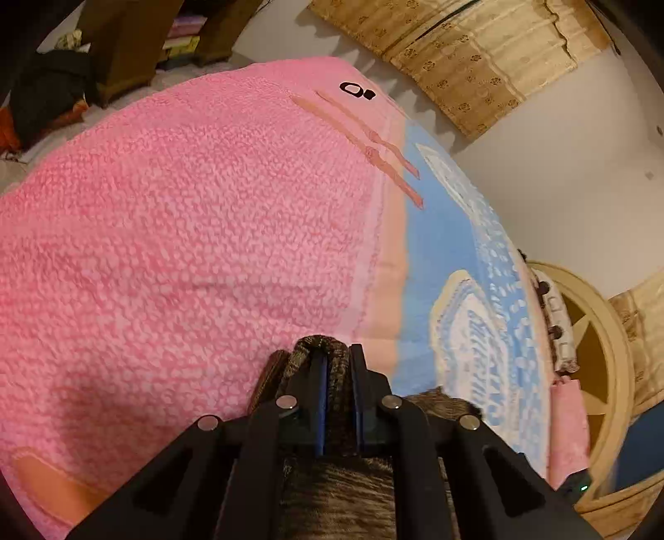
Is the blanket at 187,233 more distant from the camera than 8 centimeters?
A) No B) Yes
B

How far away from the viewer does the point at 170,307 sit?
A) 6.2 centimeters B) 1.9 centimeters C) 11.1 centimeters D) 3.4 centimeters
C

Can you tell me which is farther away, the point at 487,143 or the point at 324,224?
A) the point at 324,224 B) the point at 487,143
B

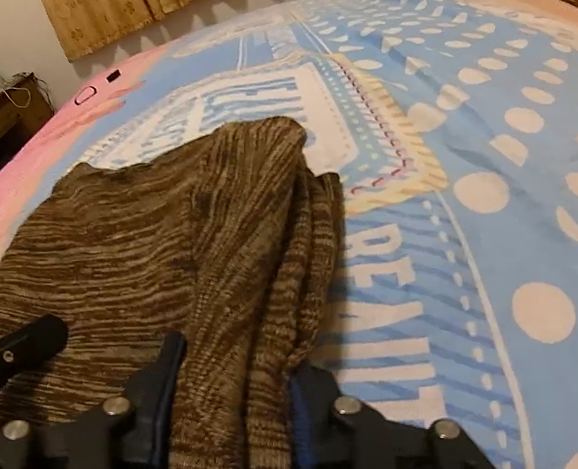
Is the point at 477,137 more distant from the camera than 30 centimeters?
A) No B) Yes
A

How far away from the viewer does the point at 264,110 sit?
A) 4.9 centimeters B) 27.1 centimeters C) 15.3 centimeters D) 8.7 centimeters
B

Can you tell me which is farther away, the point at 243,382 or the point at 307,198?
A) the point at 243,382 B) the point at 307,198
B

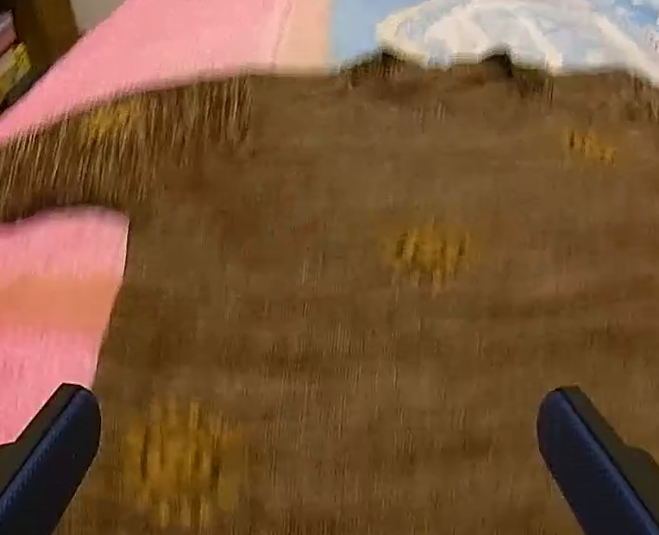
Is the point at 201,97 more distant from the camera than 50 centimeters?
A) Yes B) No
B

How far away from the viewer does the brown knit sweater at 398,334 sit?
A) 14.9 centimeters B) 9.7 centimeters C) 6.3 centimeters D) 22.8 centimeters
D

Can you tell me which is farther away, the point at 502,378 or the point at 447,224?
A) the point at 447,224 B) the point at 502,378
A

